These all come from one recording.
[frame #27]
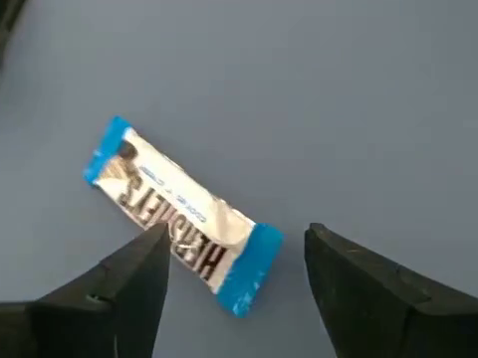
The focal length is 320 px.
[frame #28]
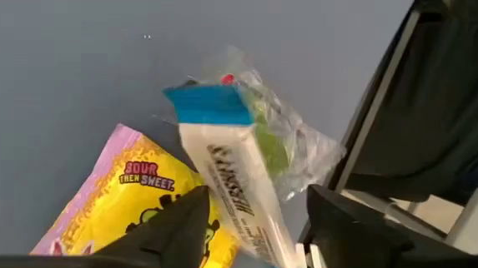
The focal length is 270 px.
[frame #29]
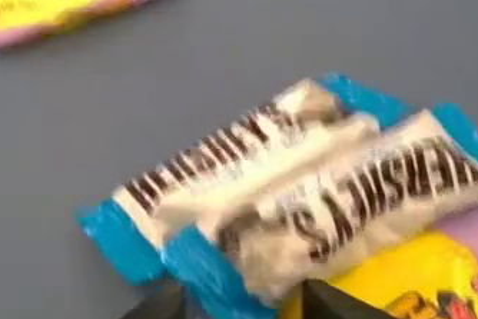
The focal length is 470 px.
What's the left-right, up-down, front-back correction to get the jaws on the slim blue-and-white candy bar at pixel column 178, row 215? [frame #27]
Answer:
0.9 inches left, 0.1 inches up, 0.5 inches forward
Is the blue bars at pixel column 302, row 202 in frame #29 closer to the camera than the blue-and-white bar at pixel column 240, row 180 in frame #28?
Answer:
no
